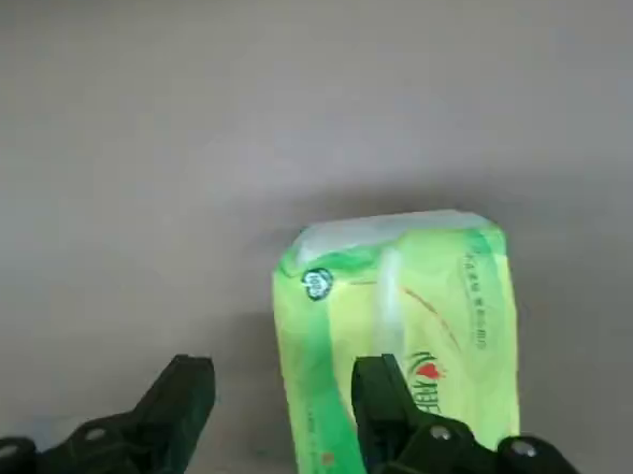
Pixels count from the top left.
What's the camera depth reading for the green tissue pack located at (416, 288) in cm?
Approx. 17.4 cm.
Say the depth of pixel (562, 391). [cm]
Approx. 22.8 cm.
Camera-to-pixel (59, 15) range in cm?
Approx. 24.1 cm.
